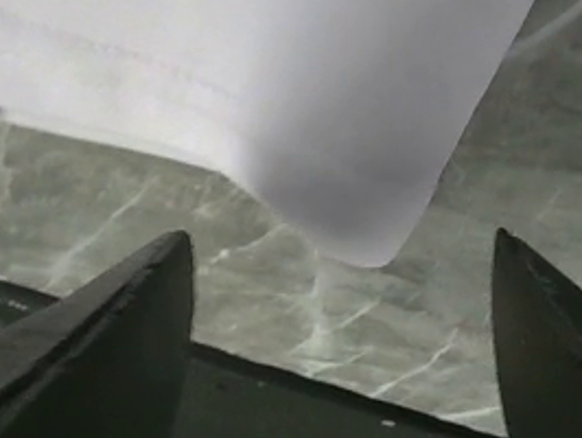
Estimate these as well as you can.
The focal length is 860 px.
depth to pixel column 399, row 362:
9 inches
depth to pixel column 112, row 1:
6 inches
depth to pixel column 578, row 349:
4 inches
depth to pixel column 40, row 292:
9 inches
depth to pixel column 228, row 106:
7 inches
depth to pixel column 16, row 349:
4 inches
